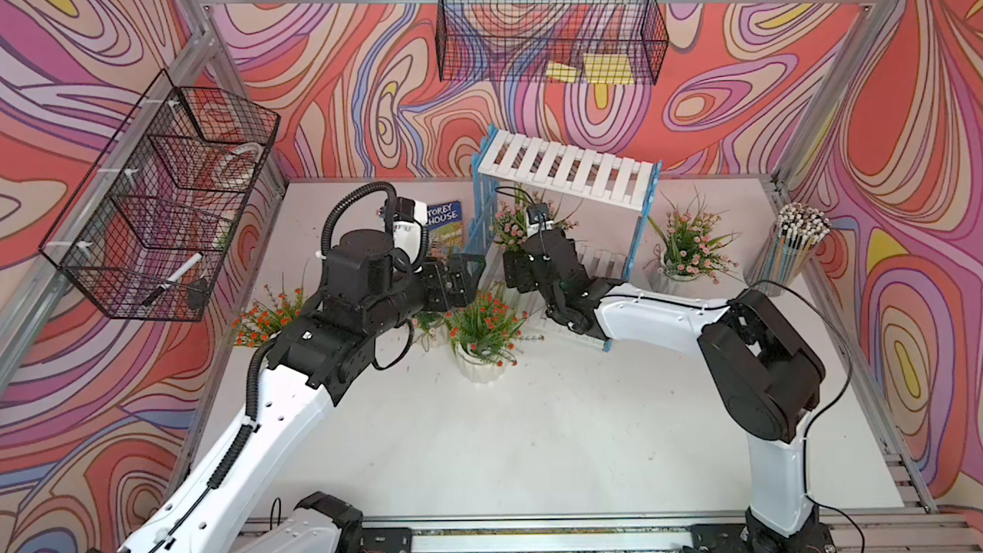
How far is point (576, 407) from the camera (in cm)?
89.9
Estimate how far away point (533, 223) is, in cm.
83.5
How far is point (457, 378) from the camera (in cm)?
91.9
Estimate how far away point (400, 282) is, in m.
0.622
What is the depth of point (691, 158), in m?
1.241
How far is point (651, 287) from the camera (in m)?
1.037
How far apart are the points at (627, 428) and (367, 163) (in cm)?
80.1
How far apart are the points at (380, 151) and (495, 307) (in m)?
0.551
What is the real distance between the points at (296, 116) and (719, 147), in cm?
94.9
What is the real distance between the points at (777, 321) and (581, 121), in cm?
71.0
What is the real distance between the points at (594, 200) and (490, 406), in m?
0.393
